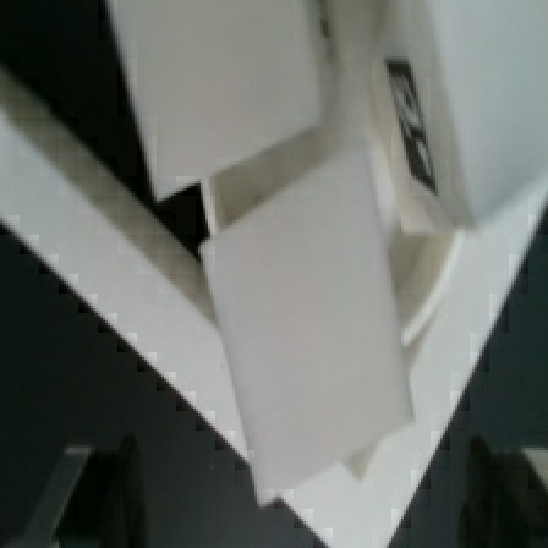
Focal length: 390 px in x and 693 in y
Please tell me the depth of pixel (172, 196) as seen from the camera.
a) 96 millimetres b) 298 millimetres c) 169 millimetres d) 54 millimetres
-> c) 169 millimetres
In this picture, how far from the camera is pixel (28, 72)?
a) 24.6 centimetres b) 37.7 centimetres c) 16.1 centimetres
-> c) 16.1 centimetres
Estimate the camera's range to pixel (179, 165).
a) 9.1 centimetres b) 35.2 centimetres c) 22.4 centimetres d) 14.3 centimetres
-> a) 9.1 centimetres
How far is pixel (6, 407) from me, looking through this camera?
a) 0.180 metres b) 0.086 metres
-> a) 0.180 metres
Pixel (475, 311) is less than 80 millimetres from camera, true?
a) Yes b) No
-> b) No
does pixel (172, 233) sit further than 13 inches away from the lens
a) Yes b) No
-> b) No
